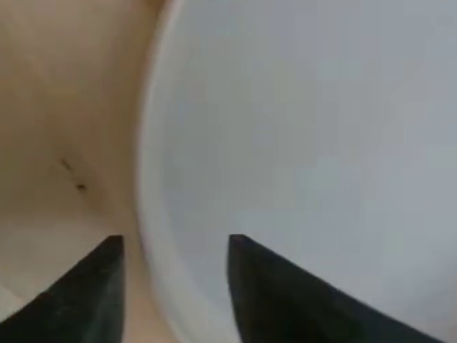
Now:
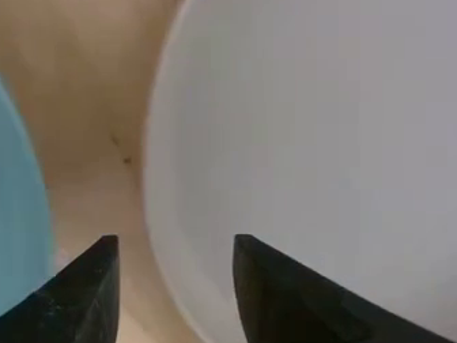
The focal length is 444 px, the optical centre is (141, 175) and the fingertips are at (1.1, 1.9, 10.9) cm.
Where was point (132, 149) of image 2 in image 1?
[88, 172]
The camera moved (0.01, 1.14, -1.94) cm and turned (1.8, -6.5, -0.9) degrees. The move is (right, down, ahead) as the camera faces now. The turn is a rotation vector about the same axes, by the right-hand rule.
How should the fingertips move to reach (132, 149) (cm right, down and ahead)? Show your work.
Match in image 1: (88, 172)
Lens distortion: small
Without the rotation = (88, 172) rotated by (-1.8, 6.5, 0.9) degrees = (139, 186)
Shift in y = 186 − 149 = 37 px
Pixels from centre = 186 − 175 = 11 px
Depth = (focal length × move down − pixels from centre × move ahead) ÷ shift = (444 × 1.14 − 11 × (-1.94)) ÷ 37 = (506.16 − (-21.34)) ÷ 37 = 527.5 ÷ 37 = 14.3 cm
Right of the camera = (x − centre x) × depth ÷ focal length = (132 − 141) × 14.3 ÷ 444 = -0.3 cm
Down from the camera = (y − centre y) × depth ÷ focal length = (149 − 175) × 14.3 ÷ 444 = -0.8 cm
From the fingertips = (right, down, depth) − fingertips = (-0.3, -0.8, 14.3) − (1.1, 1.9, 10.9) = (-1.4, -2.7, 3.4) cm
If I closed now, would that point be between the fingertips? no
